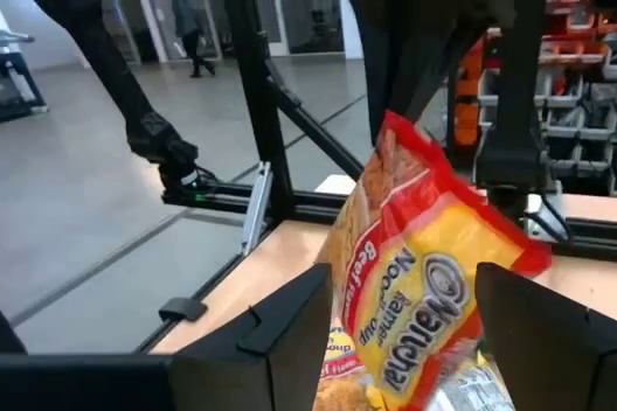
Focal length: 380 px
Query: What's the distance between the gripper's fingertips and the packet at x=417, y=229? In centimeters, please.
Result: 4.2 centimeters
